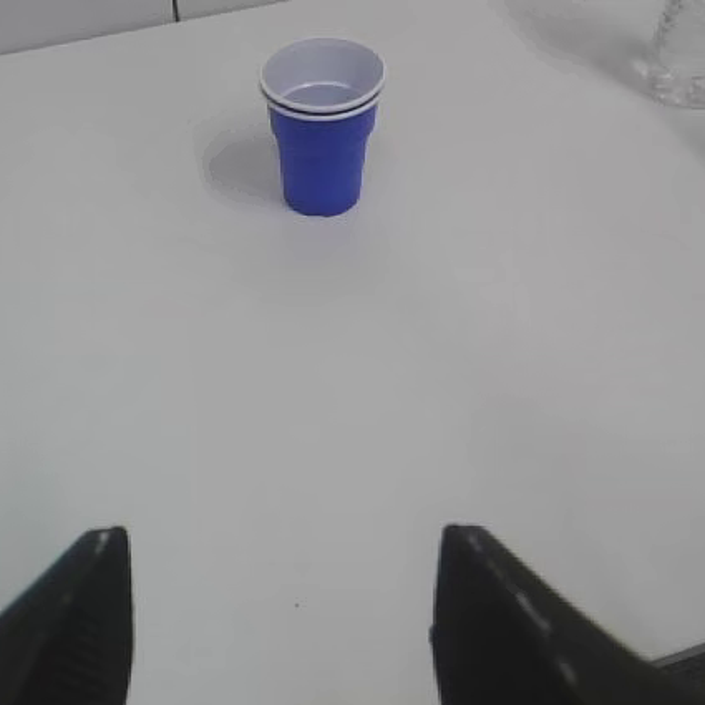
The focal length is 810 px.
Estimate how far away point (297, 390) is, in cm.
43.3
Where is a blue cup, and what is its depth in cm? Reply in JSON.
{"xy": [322, 123], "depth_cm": 45.5}
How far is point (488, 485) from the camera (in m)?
0.392
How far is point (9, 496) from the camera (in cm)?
40.1
